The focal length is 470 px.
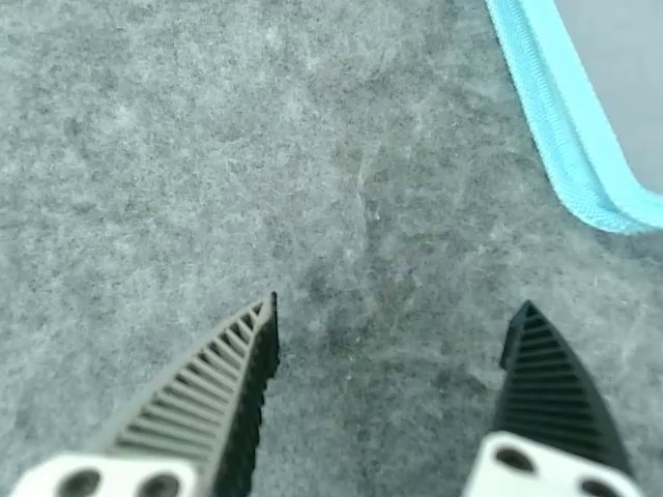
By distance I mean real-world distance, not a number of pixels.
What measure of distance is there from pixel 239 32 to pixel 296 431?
131mm

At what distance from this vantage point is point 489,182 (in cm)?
15.0

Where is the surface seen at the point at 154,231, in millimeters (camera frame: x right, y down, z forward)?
(-54, -6, 146)

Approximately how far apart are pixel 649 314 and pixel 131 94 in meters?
0.178

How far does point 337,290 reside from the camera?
14.3 centimetres

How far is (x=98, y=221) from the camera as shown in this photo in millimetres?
146

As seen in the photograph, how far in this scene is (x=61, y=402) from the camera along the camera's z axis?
135 mm

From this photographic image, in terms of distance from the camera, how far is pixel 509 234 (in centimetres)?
14.7

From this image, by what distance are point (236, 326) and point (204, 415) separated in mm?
30

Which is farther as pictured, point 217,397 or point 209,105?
point 209,105

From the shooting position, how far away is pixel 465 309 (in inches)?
5.60

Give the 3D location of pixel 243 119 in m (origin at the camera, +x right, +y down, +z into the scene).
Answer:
(-0.028, -0.043, 0.154)

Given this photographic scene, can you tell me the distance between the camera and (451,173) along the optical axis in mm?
151

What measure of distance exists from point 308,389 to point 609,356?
0.091 m

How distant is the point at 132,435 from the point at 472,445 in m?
0.095

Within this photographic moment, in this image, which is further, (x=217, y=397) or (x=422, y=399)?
(x=422, y=399)

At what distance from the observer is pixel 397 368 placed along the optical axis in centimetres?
13.9

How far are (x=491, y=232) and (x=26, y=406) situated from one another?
0.148 metres

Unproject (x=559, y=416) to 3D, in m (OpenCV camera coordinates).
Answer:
(0.043, 0.031, 0.087)

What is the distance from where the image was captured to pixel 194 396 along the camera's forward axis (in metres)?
0.091

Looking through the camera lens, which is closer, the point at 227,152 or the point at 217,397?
the point at 217,397
